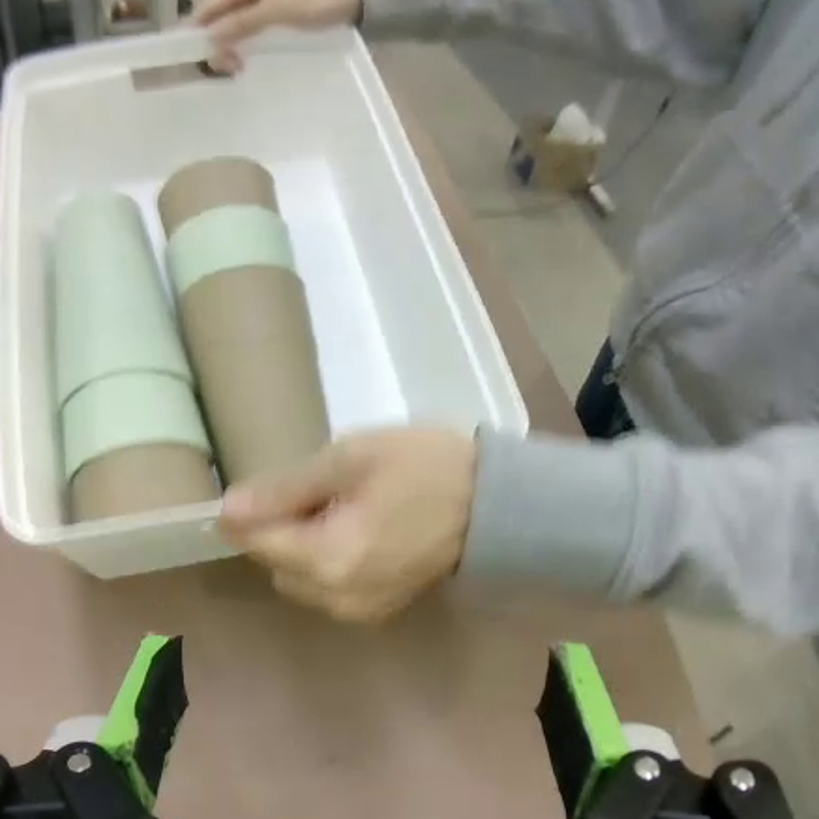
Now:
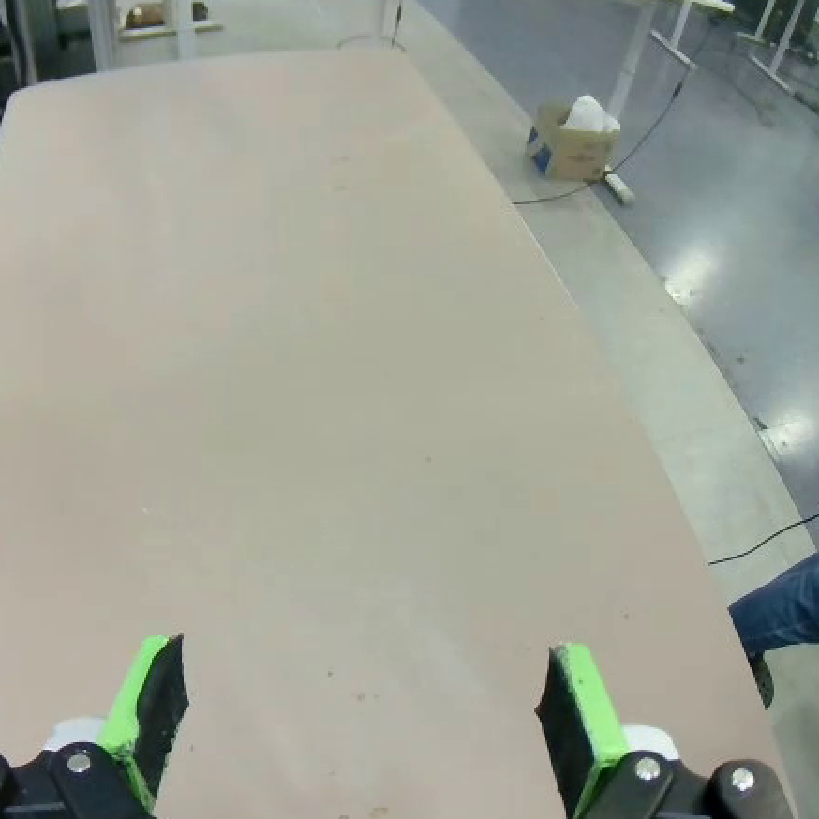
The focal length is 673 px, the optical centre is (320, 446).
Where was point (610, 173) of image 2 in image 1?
[593, 184]
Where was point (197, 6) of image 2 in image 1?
[182, 0]
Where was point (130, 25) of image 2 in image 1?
[115, 17]
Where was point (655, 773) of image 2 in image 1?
on the gripper
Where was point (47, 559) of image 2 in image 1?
[32, 621]
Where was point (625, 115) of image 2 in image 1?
[612, 124]
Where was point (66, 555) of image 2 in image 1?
[50, 618]
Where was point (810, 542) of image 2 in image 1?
hidden
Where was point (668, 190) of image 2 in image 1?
[650, 201]
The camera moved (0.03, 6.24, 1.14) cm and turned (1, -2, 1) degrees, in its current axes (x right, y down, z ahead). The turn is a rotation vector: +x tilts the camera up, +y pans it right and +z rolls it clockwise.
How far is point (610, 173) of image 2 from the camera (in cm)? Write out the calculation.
Match in image 1: (593, 184)
Lens distortion: too large to triangulate
Estimated depth ≈ 236.9 cm
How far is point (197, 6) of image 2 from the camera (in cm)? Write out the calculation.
Match in image 1: (182, 0)
Lens distortion: too large to triangulate
Estimated depth ≈ 298.9 cm
